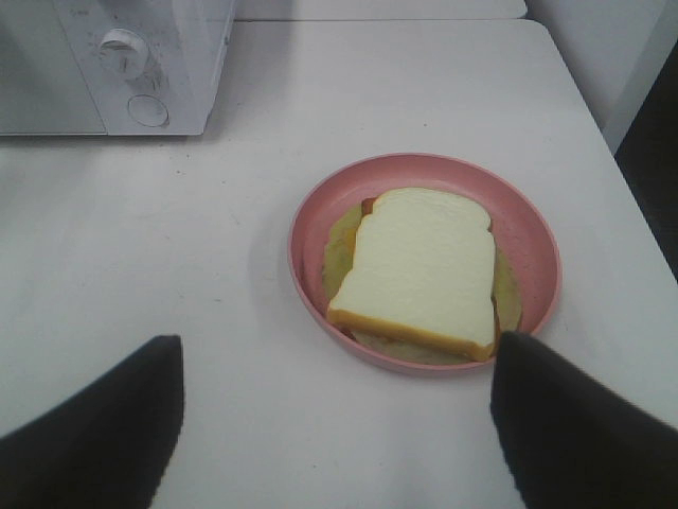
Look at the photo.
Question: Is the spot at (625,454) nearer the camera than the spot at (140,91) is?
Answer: yes

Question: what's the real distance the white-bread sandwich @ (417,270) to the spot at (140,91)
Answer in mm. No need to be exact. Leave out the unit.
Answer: 298

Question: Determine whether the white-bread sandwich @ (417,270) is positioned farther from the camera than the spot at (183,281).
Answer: no

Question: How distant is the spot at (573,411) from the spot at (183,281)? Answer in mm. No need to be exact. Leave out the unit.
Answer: 381

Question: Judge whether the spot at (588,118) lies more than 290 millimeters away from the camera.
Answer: yes

